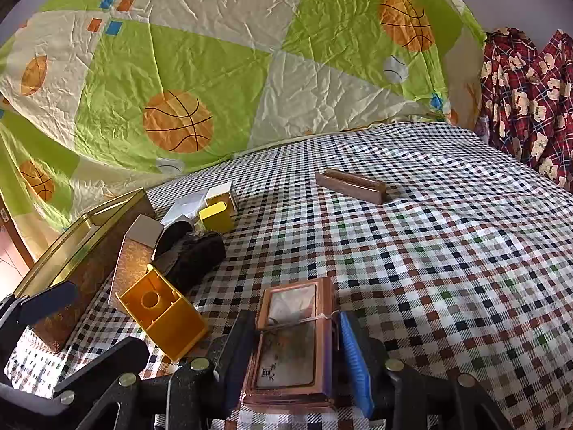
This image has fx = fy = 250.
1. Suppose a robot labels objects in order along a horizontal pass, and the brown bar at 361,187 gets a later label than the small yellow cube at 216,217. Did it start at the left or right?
left
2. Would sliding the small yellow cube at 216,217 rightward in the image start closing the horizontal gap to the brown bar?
yes
